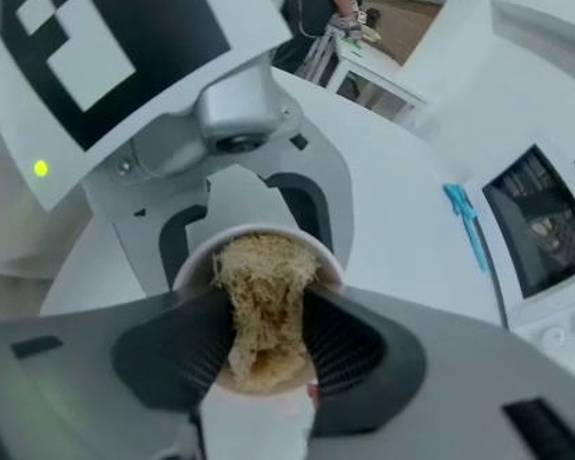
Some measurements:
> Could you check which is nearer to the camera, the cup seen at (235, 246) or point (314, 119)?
The cup seen at (235, 246)
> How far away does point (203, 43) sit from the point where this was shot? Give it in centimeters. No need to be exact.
~5 cm
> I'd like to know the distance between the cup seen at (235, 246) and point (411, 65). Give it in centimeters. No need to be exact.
~174 cm
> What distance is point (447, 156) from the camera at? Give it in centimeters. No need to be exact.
~53 cm
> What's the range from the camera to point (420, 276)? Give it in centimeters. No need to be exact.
~27 cm
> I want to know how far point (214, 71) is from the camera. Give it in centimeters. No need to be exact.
~5 cm
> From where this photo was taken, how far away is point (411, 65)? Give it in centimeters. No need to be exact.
~106 cm
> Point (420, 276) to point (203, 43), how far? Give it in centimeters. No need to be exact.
~33 cm
